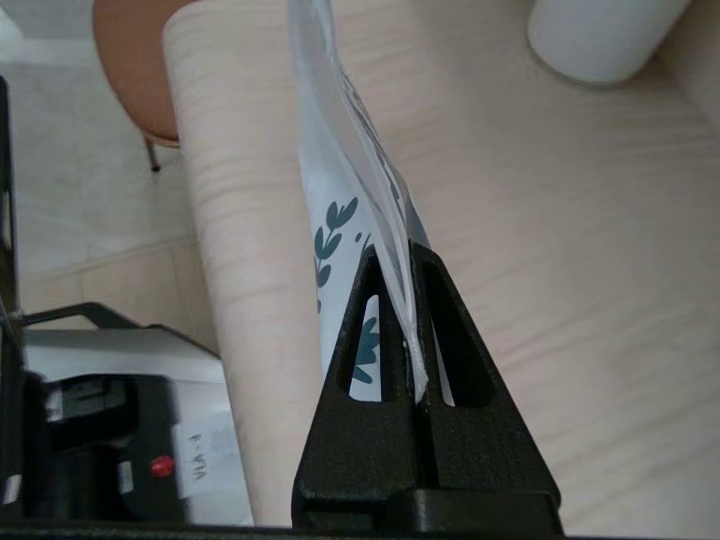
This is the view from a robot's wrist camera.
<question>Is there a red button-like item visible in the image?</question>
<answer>Yes, a red button-like item is visible.</answer>
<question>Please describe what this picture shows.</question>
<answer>A black gripper holds a thin, pale item with a dark leaf pattern above a cream-coloured upholstered surface, with a brown seat and some black equipment visible to the left.</answer>
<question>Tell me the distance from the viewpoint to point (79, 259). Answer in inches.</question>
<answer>45.6 in.</answer>
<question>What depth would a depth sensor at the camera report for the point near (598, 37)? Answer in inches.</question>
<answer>12.7 in.</answer>
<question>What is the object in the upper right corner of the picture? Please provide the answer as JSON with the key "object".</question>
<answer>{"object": "white cylindrical object"}</answer>
